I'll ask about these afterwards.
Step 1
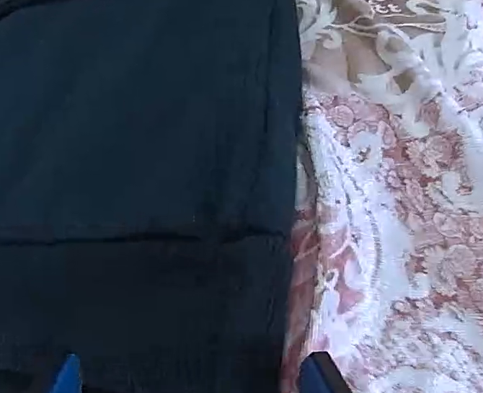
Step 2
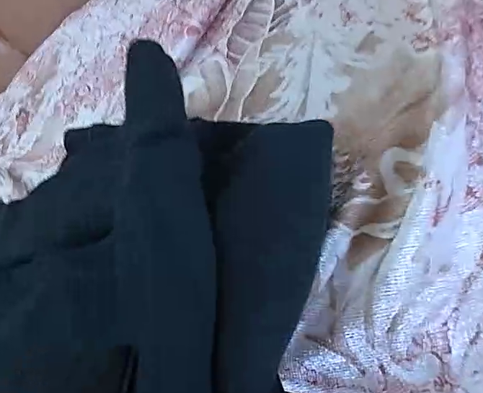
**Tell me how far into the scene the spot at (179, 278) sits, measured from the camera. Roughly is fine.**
Roughly 0.12 m from the viewpoint.

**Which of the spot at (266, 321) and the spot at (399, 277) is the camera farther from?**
The spot at (399, 277), by depth.

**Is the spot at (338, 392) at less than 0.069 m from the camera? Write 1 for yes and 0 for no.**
0

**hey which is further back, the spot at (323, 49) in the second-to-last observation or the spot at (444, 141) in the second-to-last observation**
It would be the spot at (323, 49) in the second-to-last observation.

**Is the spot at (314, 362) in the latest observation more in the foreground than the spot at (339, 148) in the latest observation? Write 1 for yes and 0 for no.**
1

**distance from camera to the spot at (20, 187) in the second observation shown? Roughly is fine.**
Roughly 0.30 m from the viewpoint.

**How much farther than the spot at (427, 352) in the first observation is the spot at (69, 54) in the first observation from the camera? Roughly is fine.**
Just about 0.09 m.

